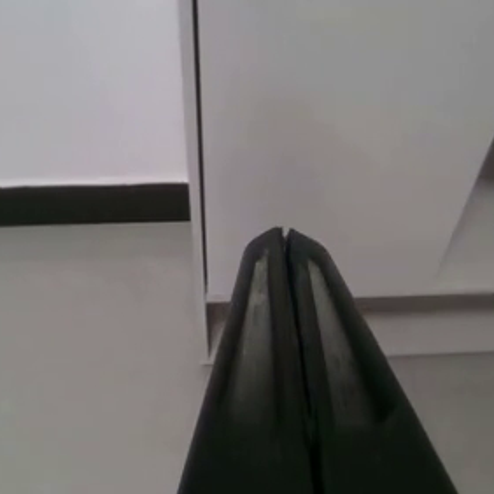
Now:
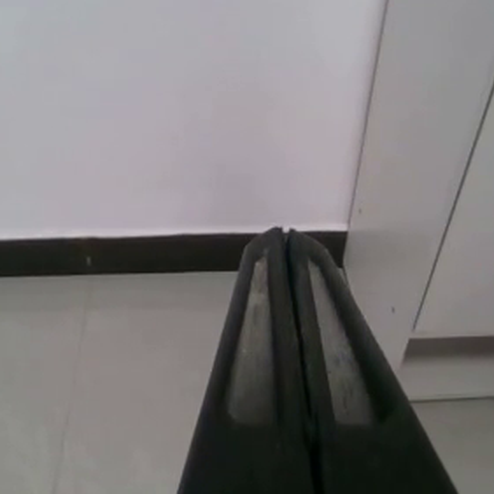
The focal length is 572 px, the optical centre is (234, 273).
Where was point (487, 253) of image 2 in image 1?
[244, 209]
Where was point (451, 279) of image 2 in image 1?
[214, 237]
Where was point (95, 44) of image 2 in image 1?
out of view
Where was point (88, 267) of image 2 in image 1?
out of view
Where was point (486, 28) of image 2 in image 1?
out of view
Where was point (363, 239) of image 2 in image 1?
[187, 192]
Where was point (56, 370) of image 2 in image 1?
out of view
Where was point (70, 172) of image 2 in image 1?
out of view
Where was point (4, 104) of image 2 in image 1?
out of view
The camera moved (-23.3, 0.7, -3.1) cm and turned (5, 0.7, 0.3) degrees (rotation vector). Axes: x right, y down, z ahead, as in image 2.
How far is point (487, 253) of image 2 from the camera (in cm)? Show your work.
In image 1: (244, 209)
Lens distortion: small
Corrected for the turn = (244, 209) rotated by (-5, -0.7, -0.3) degrees = (237, 259)
Disparity in x = 237 - 487 = -250 px
Pixels from centre = 237 - 234 = 3 px
Depth = (focal length × move right - pixels from centre × move ahead) / disparity = (572 × (-23.3) - 3 × (-3.1)) / (-250) = (-13327.6 - (-9.3)) / (-250) = -13318.3 / (-250) = 53.3 cm
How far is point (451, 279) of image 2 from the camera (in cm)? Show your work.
In image 1: (214, 237)
Lens distortion: small
Corrected for the turn = (214, 237) rotated by (-5, -0.7, -0.3) degrees = (207, 287)
Disparity in x = 207 - 451 = -244 px
Pixels from centre = 207 - 234 = -27 px
Depth = (focal length × move right - pixels from centre × move ahead) / disparity = (572 × (-23.3) - (-27) × (-3.1)) / (-244) = (-13327.6 - 83.7) / (-244) = -13411.3 / (-244) = 55.0 cm
